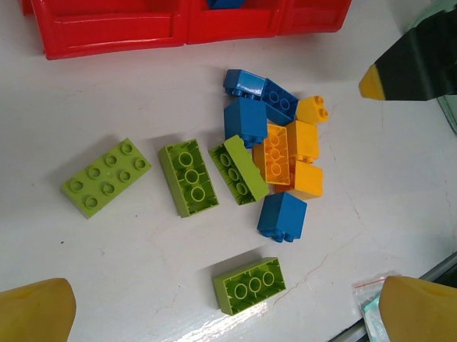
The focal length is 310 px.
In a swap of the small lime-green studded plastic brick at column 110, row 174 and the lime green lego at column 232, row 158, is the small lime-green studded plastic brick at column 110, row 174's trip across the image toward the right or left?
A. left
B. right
B. right
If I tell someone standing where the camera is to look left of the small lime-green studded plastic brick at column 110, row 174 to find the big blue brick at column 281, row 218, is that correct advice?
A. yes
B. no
B. no
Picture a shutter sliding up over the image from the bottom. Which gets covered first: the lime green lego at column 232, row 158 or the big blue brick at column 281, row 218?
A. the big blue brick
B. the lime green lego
A. the big blue brick
